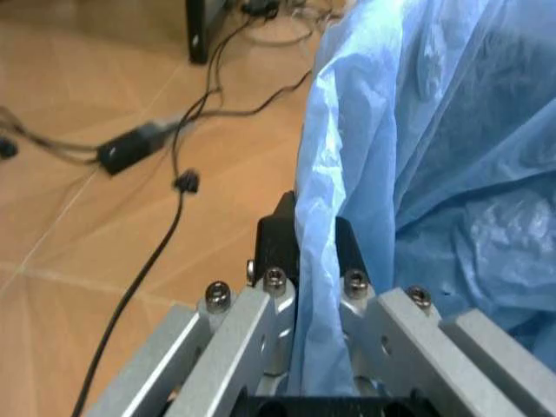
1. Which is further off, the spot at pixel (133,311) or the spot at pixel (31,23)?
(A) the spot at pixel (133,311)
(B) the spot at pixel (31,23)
(B) the spot at pixel (31,23)
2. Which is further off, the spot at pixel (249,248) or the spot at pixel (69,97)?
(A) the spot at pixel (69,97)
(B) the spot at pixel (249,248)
(A) the spot at pixel (69,97)
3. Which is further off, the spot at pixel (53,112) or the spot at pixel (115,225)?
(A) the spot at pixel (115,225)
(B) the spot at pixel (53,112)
(B) the spot at pixel (53,112)
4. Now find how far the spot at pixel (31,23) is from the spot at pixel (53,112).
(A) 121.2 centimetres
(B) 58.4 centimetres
(B) 58.4 centimetres
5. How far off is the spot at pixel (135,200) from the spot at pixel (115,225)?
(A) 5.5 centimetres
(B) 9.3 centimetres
(A) 5.5 centimetres
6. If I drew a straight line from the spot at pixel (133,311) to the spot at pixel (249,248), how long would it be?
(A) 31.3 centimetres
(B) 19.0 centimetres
(B) 19.0 centimetres
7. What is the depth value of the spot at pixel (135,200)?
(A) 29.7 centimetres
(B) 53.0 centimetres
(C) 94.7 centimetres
(B) 53.0 centimetres
